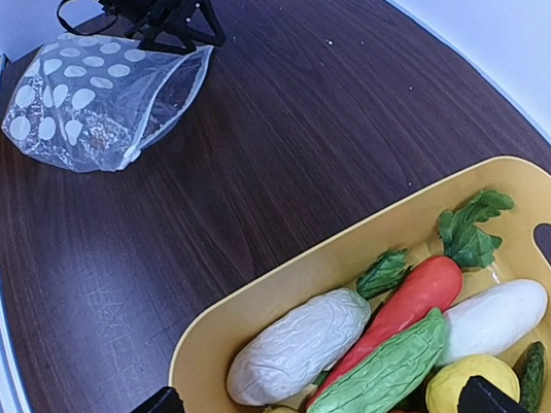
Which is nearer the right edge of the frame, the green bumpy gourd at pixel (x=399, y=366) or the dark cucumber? the dark cucumber
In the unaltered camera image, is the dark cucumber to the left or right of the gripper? right
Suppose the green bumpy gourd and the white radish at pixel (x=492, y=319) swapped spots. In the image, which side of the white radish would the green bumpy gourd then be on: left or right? right
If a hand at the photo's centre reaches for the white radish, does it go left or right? right
